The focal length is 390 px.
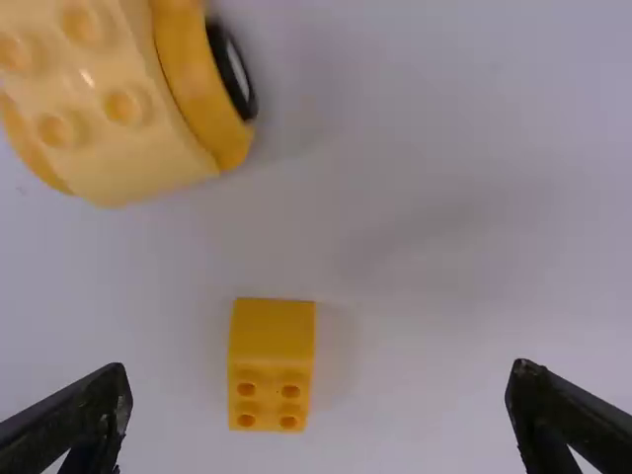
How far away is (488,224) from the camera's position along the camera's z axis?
0.478 feet

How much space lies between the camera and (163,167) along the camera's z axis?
100mm

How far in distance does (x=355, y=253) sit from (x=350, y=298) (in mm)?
20

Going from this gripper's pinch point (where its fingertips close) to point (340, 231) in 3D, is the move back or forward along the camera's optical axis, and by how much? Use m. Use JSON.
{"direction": "forward", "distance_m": 0.050}

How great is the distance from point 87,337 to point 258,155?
10.8 centimetres

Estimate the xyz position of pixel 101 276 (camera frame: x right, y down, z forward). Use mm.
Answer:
(-84, 13, 150)

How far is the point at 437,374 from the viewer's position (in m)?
0.176

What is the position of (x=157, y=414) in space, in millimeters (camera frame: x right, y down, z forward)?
(-76, 82, 182)

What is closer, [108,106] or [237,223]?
[108,106]

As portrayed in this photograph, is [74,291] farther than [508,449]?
No

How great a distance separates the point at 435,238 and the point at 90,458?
124 mm

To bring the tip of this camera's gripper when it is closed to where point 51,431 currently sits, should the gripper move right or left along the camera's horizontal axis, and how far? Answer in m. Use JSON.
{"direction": "left", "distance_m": 0.048}

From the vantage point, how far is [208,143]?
10.4 cm

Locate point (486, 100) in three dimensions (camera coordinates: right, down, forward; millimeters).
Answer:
(56, -47, 127)

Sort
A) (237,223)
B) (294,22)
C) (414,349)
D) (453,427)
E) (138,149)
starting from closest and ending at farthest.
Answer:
(138,149), (294,22), (237,223), (414,349), (453,427)

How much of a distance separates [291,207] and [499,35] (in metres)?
0.087

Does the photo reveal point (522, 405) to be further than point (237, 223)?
No

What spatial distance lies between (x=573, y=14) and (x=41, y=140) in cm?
15.2

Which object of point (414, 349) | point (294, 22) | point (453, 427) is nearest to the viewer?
point (294, 22)

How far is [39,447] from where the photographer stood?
66 millimetres

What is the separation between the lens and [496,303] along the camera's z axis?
0.160 metres

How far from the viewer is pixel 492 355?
17.2cm

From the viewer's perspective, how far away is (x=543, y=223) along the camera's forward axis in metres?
0.146

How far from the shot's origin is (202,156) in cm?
10.4

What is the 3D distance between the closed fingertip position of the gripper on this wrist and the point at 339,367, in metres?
0.081

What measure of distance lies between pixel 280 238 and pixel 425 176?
2.24 inches

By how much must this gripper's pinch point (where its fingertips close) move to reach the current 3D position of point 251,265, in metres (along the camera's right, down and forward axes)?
(-0.026, -0.026, 0.055)
